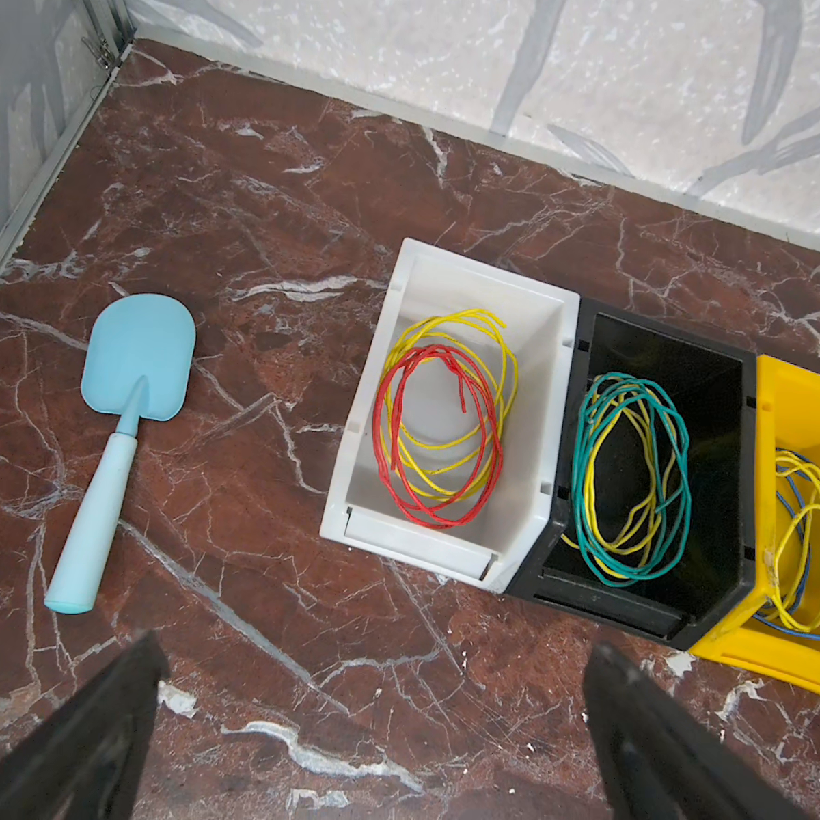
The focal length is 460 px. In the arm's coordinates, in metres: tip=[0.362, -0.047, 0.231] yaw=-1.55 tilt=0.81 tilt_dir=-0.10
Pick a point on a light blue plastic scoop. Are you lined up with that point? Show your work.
Light blue plastic scoop: pixel (134, 376)
Where the gripper would land, going straight down: (325, 610)
Offset right in the image ~ -0.135 m
Offset up in the image ~ 0.144 m
Image right, in the arm's axes = (cos(yaw), sin(yaw)) = (cos(-1.55), sin(-1.55)) = (0.021, -1.000)
Image up, in the arm's axes = (-sin(yaw), cos(yaw)) = (1.000, 0.021)
Move = offset right * image right + offset up * image up = -0.135 * (0.021, -1.000) + 0.144 * (1.000, 0.021) = (0.141, 0.138) m
New position = tip + move = (0.362, -0.047) + (0.141, 0.138) = (0.503, 0.091) m
Length of the move = sqrt(0.141**2 + 0.138**2) = 0.197 m
Lined up (within 0.02 m)? 0.197 >= 0.02, so no
